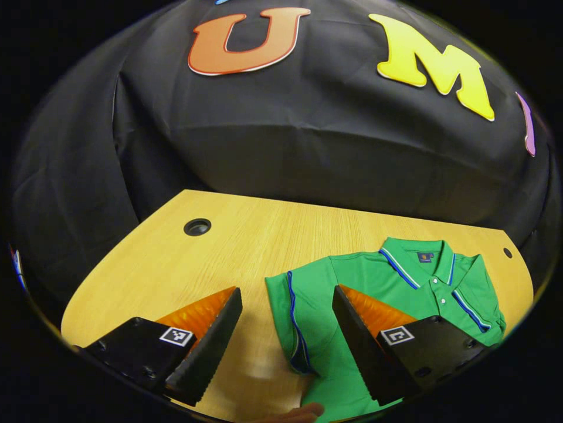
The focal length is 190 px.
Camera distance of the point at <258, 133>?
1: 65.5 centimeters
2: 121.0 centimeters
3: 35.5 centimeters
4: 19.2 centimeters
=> 3
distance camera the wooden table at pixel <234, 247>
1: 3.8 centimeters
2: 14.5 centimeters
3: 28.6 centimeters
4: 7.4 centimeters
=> 3
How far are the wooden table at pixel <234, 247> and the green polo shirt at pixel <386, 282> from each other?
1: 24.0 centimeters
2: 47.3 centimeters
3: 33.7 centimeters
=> 1
